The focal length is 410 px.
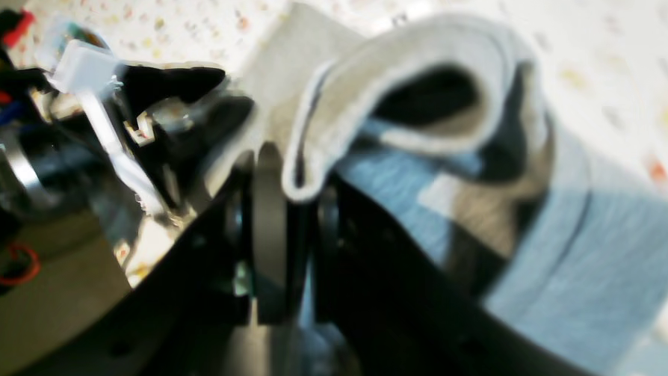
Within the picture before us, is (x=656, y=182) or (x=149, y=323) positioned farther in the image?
(x=656, y=182)

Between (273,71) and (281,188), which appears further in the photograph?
(273,71)

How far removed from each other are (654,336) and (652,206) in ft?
0.20

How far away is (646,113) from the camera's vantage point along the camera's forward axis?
242mm

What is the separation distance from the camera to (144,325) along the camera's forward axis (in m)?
0.06

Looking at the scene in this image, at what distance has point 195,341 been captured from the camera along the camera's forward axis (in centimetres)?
6.6

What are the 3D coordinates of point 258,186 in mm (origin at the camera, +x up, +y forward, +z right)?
(0, 92, -18)

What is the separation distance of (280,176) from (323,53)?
0.807 ft

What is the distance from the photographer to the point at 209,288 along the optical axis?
7.3cm

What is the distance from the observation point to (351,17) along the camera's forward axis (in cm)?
32.3

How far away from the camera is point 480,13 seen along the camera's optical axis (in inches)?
11.48

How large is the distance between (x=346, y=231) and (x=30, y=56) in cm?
53.0

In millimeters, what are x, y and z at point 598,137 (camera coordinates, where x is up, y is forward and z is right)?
(29, 245, 147)

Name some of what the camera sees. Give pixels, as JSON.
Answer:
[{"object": "T-shirt", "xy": [411, 63]}]

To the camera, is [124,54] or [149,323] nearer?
[149,323]

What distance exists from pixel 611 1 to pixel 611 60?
0.04 meters

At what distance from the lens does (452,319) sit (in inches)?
2.47

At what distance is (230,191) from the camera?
0.09 metres
